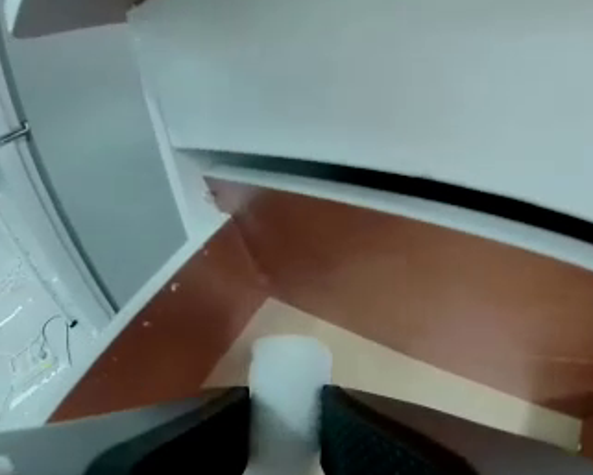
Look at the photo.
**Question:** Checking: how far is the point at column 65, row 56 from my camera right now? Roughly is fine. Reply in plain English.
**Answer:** About 31 cm.

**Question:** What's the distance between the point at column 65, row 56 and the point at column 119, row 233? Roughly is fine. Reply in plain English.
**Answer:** ~31 cm

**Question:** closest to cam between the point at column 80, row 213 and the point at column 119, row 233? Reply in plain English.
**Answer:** I'd say the point at column 80, row 213.

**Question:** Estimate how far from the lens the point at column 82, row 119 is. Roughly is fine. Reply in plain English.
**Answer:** I'd estimate 36 cm.

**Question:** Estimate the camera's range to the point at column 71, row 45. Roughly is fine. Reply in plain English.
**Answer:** Depth: 31 cm.

